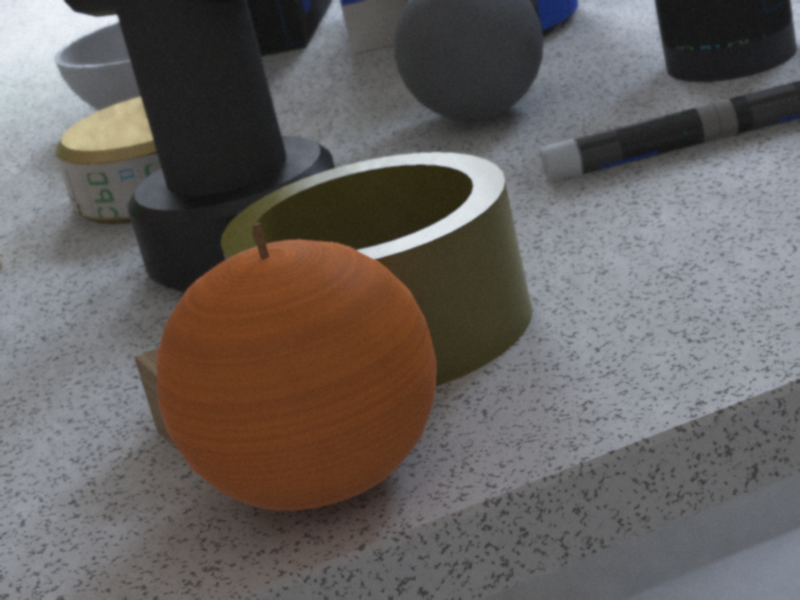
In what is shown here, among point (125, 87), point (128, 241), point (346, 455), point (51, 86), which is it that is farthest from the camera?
point (51, 86)

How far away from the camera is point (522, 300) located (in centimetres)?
60.9

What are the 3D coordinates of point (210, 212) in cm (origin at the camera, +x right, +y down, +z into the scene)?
(-7.1, -3.3, 68.9)

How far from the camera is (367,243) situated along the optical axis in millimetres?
657

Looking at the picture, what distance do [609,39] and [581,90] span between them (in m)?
0.075

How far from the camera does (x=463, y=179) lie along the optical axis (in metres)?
0.625

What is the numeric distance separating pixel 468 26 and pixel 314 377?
1.088 ft

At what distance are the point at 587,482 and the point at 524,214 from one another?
0.206m

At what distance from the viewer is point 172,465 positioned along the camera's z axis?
0.577 m

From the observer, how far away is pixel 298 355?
0.489 m

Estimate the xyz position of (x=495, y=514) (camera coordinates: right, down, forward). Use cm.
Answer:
(2.7, 6.0, 51.3)

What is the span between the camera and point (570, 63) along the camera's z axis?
0.876 meters

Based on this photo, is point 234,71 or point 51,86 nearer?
point 234,71

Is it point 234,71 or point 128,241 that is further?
point 128,241

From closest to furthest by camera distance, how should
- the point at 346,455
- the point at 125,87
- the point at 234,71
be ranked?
the point at 346,455 → the point at 234,71 → the point at 125,87

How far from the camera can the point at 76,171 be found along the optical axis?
80.0 centimetres

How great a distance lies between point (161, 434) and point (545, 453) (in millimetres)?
137

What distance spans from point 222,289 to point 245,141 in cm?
20.2

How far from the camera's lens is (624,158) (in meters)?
0.728

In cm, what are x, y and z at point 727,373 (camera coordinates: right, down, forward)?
(9.8, 2.2, 55.0)

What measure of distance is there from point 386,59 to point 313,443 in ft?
1.610

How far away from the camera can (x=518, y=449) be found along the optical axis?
0.536 m
